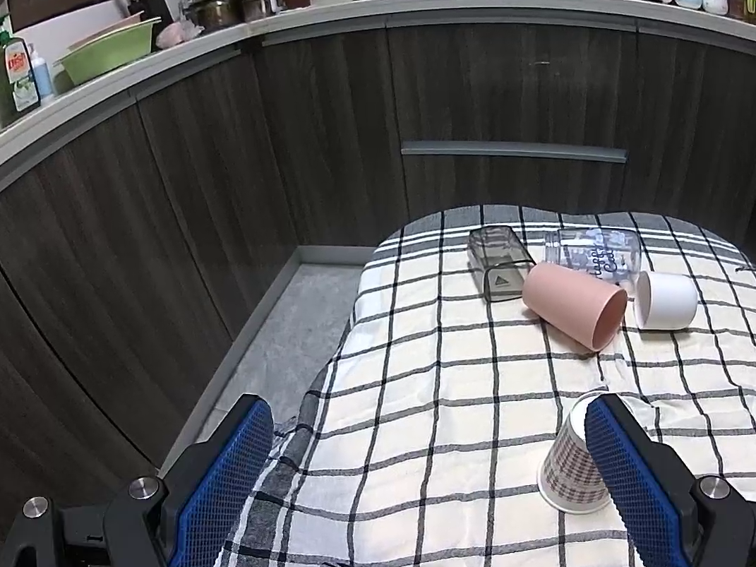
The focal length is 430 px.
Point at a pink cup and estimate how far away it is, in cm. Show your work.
Location: (580, 303)
Endpoints: (559, 328), (587, 274)
Apparent span = √((587 - 559)² + (328 - 274)²) = 61 px
True span ≈ 6.6 cm
Distance = focal length × true span / apparent span = 430 × 6.6 / 61 = 46.5 cm
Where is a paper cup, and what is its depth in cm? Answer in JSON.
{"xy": [666, 301], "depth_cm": 42.3}
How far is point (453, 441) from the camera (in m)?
0.38
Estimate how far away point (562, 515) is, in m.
0.31
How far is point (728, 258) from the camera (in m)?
0.55
